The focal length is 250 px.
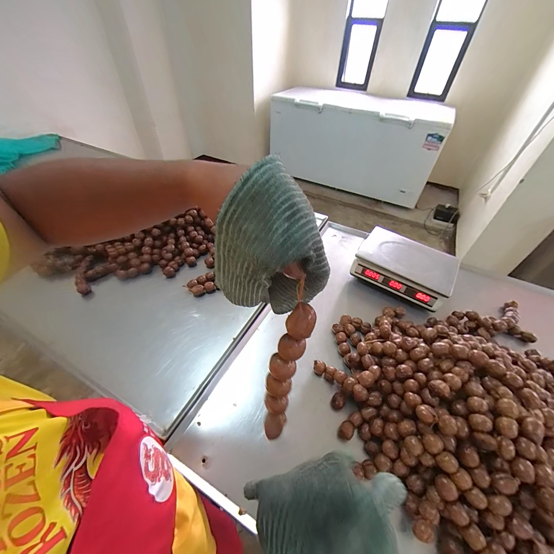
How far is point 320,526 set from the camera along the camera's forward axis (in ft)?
0.819

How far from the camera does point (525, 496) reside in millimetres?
459

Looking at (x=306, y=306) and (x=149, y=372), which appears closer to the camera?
(x=306, y=306)

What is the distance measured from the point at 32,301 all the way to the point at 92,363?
0.362 m

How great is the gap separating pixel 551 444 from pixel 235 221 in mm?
754

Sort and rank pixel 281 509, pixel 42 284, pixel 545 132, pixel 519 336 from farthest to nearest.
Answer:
pixel 545 132 > pixel 42 284 > pixel 519 336 > pixel 281 509

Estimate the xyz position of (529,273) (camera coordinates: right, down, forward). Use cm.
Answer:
(184.6, -2.2, 181.4)

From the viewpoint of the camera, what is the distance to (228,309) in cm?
83.4

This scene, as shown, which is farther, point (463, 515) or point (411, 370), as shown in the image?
point (411, 370)

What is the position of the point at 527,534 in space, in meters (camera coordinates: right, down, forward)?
(0.447, 0.459, 0.442)

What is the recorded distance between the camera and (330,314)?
0.838 m

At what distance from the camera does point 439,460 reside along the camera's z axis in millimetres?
478

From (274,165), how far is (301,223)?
0.066 m

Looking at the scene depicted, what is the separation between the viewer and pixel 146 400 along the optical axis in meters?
0.626

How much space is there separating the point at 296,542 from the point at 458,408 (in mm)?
460

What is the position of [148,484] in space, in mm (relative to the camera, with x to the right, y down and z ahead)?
(-169, 273, 327)

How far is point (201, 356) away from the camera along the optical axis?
72.2 cm

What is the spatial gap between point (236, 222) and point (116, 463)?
1.011ft

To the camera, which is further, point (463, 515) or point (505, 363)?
point (505, 363)

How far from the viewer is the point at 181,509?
1.480 ft

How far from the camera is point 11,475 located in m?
0.210

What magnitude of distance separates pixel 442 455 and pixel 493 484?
0.301ft

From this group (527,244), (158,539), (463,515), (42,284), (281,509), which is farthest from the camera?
(527,244)
